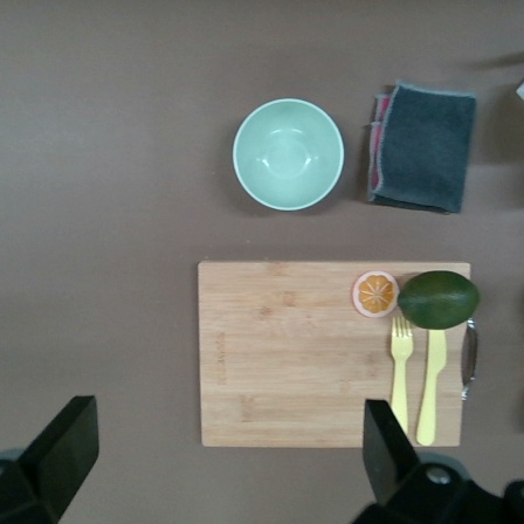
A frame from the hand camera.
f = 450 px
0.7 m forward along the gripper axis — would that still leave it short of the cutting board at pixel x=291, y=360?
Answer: no
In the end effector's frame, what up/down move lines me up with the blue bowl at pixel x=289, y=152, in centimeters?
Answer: 12.6 cm up
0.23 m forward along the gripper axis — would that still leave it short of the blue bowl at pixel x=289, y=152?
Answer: yes
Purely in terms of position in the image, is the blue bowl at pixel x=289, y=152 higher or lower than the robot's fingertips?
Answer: higher
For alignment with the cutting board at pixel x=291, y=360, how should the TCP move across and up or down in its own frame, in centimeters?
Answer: 4.8 cm right, 13.1 cm down
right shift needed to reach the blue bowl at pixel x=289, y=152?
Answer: yes
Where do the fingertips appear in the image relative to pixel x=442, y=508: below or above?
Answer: above
